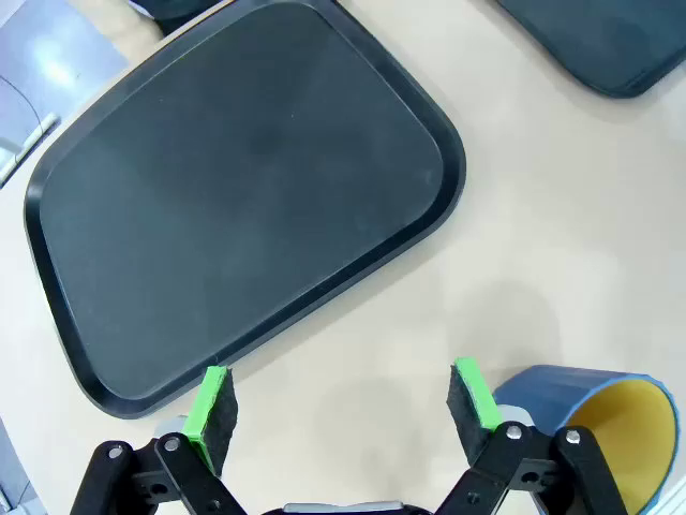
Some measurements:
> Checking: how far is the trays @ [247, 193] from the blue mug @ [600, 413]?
about 27.0 cm
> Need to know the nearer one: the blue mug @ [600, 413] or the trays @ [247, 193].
the blue mug
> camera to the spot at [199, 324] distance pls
about 25.7 cm
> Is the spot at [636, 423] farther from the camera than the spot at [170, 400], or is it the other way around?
the spot at [170, 400]
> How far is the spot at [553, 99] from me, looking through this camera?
about 25.6 cm
